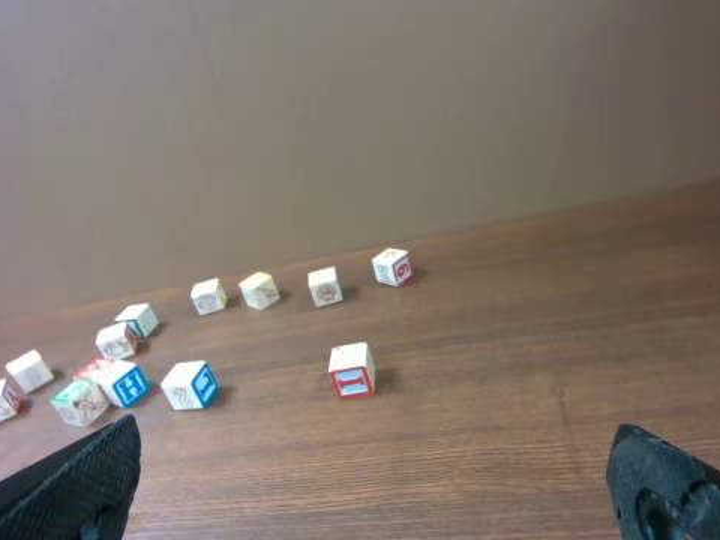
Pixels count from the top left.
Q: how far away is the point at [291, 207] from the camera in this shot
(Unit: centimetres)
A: 62.5 cm
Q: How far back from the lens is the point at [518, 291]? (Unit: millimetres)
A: 455 mm
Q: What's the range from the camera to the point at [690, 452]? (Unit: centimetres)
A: 26.7 cm
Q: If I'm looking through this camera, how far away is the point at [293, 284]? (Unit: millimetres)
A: 599 mm
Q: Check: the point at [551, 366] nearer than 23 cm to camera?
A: no
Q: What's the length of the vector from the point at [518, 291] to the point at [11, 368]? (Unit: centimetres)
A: 53.2 cm
